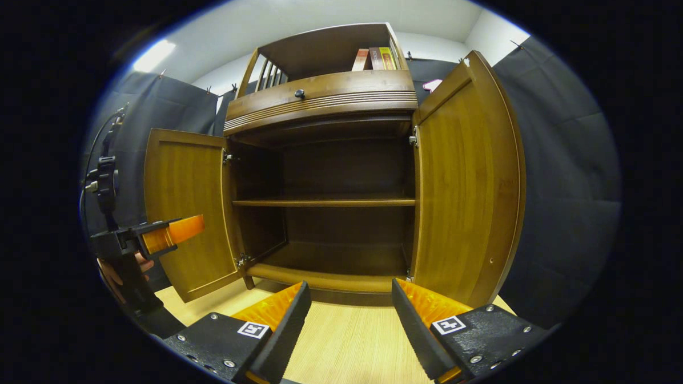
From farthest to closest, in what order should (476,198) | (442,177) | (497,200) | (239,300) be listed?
(239,300) > (442,177) > (476,198) > (497,200)

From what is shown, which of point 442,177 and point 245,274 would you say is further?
point 245,274

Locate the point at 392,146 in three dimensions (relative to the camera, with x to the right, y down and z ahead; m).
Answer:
(0.238, -0.244, 0.808)

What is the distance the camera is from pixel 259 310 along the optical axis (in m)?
0.091

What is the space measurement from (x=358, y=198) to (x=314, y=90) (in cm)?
36.9

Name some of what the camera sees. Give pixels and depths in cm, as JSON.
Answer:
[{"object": "inner shelf", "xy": [325, 202], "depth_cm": 46.8}]

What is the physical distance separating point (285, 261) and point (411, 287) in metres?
0.661

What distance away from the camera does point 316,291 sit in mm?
587

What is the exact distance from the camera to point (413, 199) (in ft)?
1.448

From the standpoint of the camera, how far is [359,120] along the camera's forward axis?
0.428 m

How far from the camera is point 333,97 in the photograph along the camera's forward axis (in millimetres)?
419

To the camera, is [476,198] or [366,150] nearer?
[476,198]

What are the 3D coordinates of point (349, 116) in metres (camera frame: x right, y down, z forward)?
(0.021, -0.220, 0.429)

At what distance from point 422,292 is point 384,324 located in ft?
1.410

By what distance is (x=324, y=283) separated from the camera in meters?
0.502

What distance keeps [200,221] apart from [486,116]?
0.384 m

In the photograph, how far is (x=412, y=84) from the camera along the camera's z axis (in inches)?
14.62

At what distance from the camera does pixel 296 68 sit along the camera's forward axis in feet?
2.702
